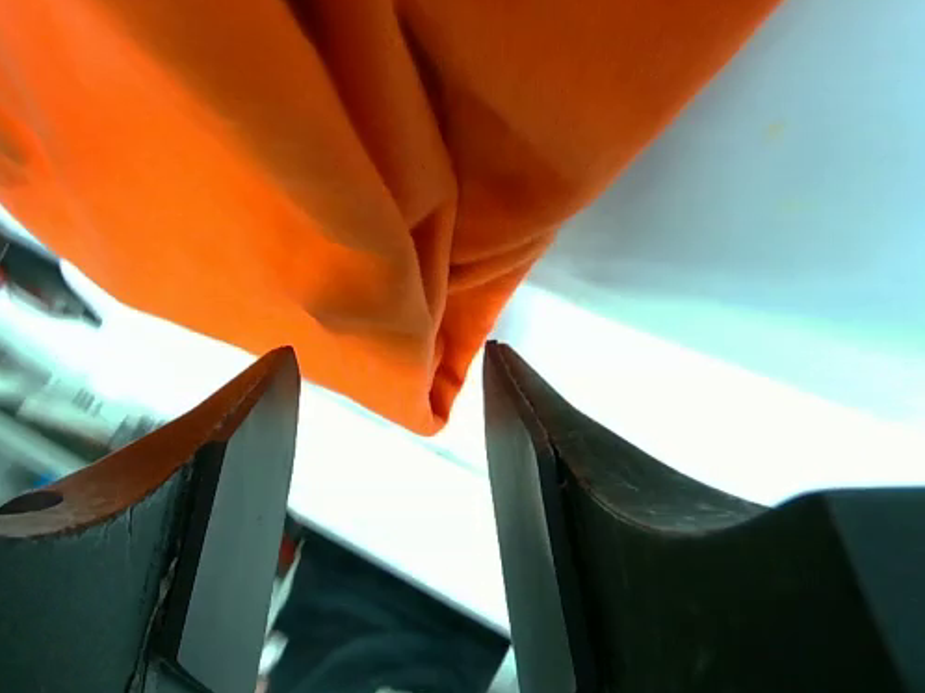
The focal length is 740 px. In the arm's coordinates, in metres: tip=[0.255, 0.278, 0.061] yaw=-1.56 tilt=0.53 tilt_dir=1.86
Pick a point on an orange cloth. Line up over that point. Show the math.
Orange cloth: pixel (298, 71)
Where the gripper would land: (403, 336)
Offset right in the picture ~ -0.016 m
Offset up in the picture ~ 0.064 m
Picture right, in the arm's axes = (cos(yaw), sin(yaw)) = (cos(-1.56), sin(-1.56)) = (0.011, -1.000)
Picture up, in the arm's axes = (-sin(yaw), cos(yaw)) = (1.000, 0.011)
Move = offset right * picture right + offset up * picture up = -0.016 * (0.011, -1.000) + 0.064 * (1.000, 0.011) = (0.064, 0.017) m
Target = tip + move = (0.255, 0.278) + (0.064, 0.017) = (0.319, 0.295) m
Distance to move = sqrt(0.064**2 + 0.017**2) = 0.066 m
Lined up before the move (within 0.02 m)? 0.066 >= 0.02, so no
